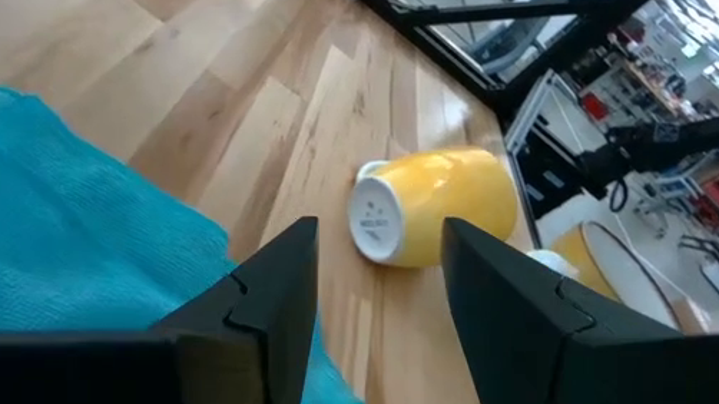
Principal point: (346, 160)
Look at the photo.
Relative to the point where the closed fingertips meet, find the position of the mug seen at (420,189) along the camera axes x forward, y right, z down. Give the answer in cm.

[20.7, 4.1, 0.1]

